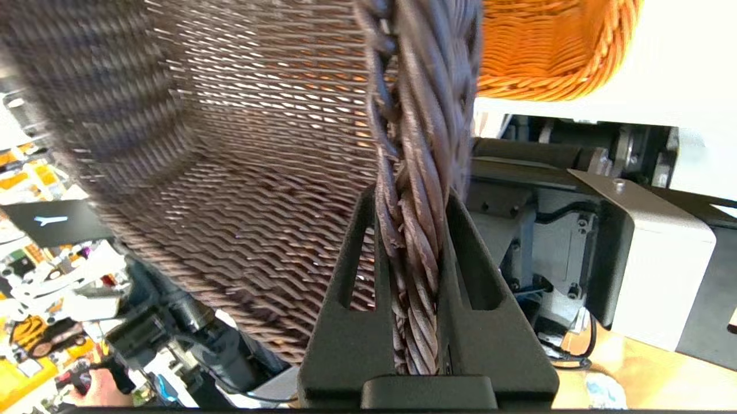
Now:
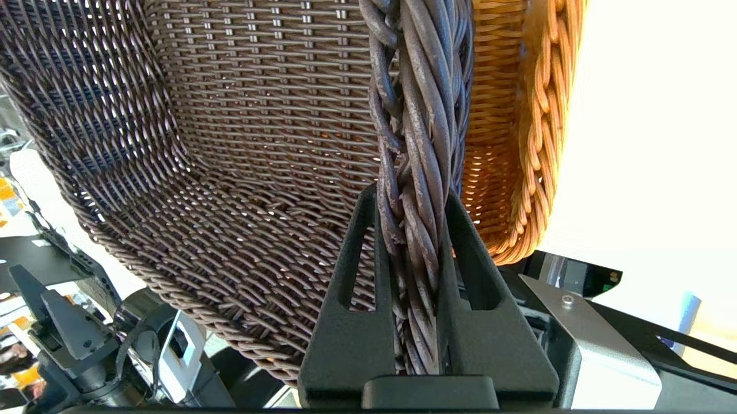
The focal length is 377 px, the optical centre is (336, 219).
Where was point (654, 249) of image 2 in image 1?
[679, 108]
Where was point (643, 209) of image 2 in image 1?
[668, 68]
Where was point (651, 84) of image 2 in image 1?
out of view
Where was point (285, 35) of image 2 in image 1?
out of view
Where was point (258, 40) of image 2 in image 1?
out of view
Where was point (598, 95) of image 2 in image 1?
out of view
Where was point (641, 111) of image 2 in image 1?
out of view
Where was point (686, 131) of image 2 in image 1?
out of view
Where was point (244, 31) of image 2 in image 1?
out of view
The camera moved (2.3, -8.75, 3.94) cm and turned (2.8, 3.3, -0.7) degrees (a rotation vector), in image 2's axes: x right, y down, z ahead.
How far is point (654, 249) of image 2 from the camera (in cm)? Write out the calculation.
Match in image 1: (679, 108)
Lens distortion: too large to triangulate
Depth by eye: about 24.1 cm
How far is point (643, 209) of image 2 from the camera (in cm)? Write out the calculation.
Match in image 1: (668, 68)
Lens distortion: too large to triangulate
Depth by eye: about 23.6 cm
